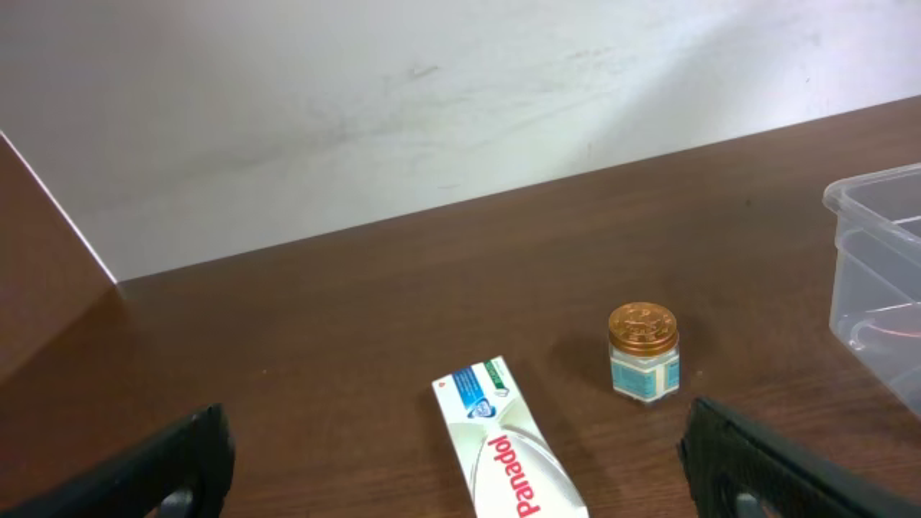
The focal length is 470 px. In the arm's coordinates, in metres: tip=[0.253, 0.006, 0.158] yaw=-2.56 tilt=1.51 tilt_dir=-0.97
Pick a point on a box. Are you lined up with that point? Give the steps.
Box: at (520, 484)
Spot straight below the gripper: below the picture
Offset right in the picture: about -0.002 m
Offset up in the picture: about 0.082 m
Picture right, in the arm's axes = (cos(yaw), sin(yaw)) = (cos(-2.56), sin(-2.56)) = (-0.836, -0.549)
Picture up, in the arm's axes = (-sin(yaw), cos(yaw)) = (0.549, -0.836)
Move = offset right * picture right + offset up * picture up = -0.002 * (-0.836, -0.549) + 0.082 * (0.549, -0.836) = (0.047, -0.067) m
Goal = tip + move = (0.253, 0.006) + (0.047, -0.067) = (0.300, -0.061) m
Distance to move = sqrt(0.047^2 + (-0.067)^2) = 0.082 m
Lined up (within 0.02 m)? 0.082 >= 0.02, so no
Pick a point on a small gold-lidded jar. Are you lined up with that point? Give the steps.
Small gold-lidded jar: at (641, 323)
Spot straight below the gripper: below the picture
Offset right in the picture: about 0.082 m
Offset up in the picture: about 0.156 m
Picture right, in the arm's axes = (cos(yaw), sin(yaw)) = (cos(-2.56), sin(-2.56)) = (-0.836, -0.549)
Picture up, in the arm's axes = (-sin(yaw), cos(yaw)) = (0.549, -0.836)
Move = offset right * picture right + offset up * picture up = 0.082 * (-0.836, -0.549) + 0.156 * (0.549, -0.836) = (0.017, -0.175) m
Goal = tip + move = (0.253, 0.006) + (0.017, -0.175) = (0.270, -0.169) m
Distance to move = sqrt(0.017^2 + (-0.175)^2) = 0.176 m
Lined up (within 0.02 m)? 0.176 >= 0.02, so no
